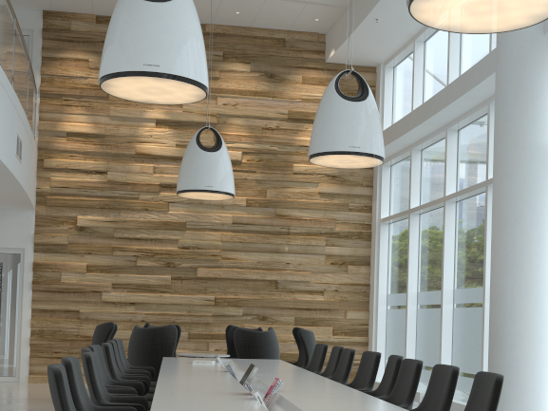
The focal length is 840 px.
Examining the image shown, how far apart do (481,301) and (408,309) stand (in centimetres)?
269

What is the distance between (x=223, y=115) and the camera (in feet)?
52.6

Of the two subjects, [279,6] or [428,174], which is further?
[279,6]

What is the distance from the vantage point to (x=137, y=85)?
6967mm

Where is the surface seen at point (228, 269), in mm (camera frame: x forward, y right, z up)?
(15621, -840, -1178)

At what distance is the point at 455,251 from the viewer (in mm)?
12525

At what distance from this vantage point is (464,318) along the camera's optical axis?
39.2 feet

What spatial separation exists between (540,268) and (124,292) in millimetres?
8899

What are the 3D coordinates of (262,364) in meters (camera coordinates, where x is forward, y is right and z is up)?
(9.65, -0.14, -1.83)

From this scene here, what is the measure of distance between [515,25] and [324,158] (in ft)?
15.0

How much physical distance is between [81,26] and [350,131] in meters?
8.29

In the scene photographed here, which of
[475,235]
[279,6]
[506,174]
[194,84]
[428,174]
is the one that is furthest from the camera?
[279,6]

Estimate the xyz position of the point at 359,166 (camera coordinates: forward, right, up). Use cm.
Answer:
(997, 101, 45)

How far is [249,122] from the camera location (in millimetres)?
16047

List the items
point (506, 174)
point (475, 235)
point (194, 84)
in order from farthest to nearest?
point (475, 235)
point (506, 174)
point (194, 84)

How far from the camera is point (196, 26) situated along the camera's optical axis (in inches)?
276

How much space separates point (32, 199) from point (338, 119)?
24.0ft

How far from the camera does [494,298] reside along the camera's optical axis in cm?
865

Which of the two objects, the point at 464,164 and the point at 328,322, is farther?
the point at 328,322

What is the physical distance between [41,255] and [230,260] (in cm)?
336

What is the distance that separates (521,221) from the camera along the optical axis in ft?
28.0

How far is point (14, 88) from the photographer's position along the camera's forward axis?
12.0m

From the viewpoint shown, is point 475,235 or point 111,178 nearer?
point 475,235
